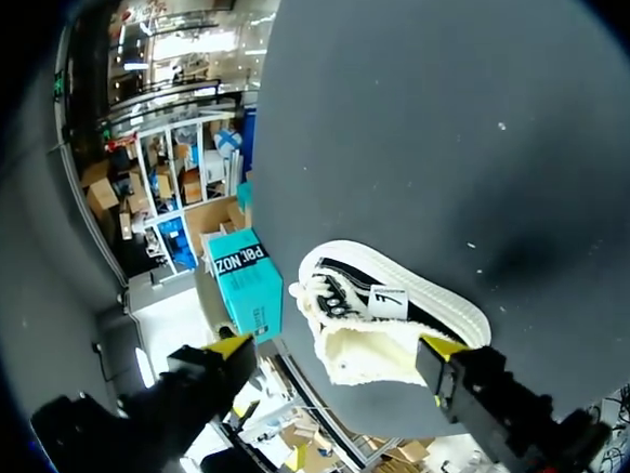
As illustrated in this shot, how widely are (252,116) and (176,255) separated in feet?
7.965

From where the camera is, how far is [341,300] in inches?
8.05

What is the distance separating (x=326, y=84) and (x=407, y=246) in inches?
8.55

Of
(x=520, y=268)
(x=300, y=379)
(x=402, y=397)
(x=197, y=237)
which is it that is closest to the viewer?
(x=520, y=268)

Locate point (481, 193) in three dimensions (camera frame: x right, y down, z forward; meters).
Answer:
(0.121, -0.034, 0.133)

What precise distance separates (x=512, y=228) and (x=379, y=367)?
0.580ft

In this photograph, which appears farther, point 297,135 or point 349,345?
point 297,135

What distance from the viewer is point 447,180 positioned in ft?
0.509

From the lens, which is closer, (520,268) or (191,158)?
(520,268)

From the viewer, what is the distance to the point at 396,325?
6.16 inches

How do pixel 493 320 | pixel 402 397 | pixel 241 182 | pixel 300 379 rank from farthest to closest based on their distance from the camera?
pixel 241 182
pixel 300 379
pixel 402 397
pixel 493 320

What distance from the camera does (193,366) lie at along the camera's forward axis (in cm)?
6.3

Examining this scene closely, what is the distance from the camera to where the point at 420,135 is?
0.535 feet

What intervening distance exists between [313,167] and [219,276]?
381 millimetres

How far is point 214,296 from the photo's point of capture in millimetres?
1946

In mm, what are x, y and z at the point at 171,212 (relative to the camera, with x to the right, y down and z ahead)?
(-1847, -331, 2493)

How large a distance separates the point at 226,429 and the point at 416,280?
0.337m

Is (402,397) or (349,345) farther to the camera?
(402,397)

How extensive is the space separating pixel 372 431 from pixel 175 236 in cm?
335.9

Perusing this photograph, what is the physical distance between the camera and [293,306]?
0.561 meters

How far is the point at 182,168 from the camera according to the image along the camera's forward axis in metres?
2.372

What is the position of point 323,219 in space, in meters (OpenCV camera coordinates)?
(0.012, -0.025, 0.329)

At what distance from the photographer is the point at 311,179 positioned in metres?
0.327
